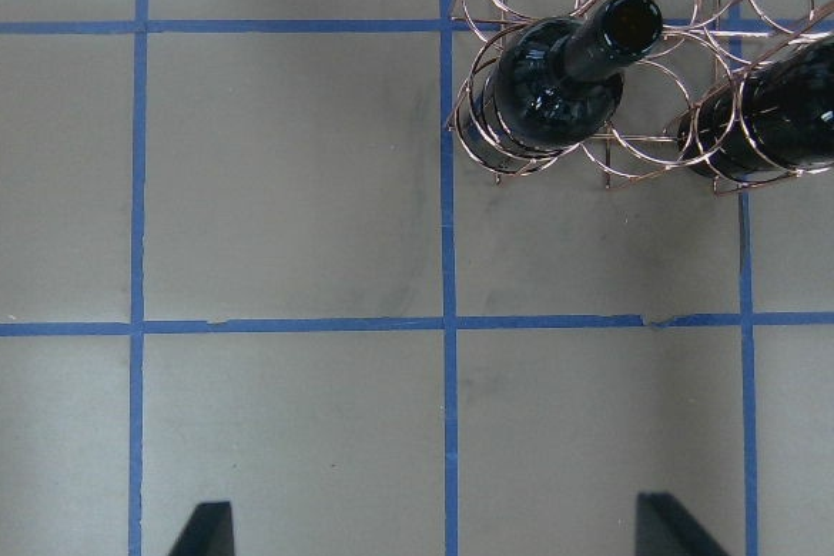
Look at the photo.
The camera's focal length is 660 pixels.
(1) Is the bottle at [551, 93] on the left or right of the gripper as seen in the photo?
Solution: right
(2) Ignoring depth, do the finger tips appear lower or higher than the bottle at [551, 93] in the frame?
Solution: lower
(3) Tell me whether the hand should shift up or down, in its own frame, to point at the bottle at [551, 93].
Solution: up
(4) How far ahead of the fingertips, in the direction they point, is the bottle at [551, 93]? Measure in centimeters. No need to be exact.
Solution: 20 cm
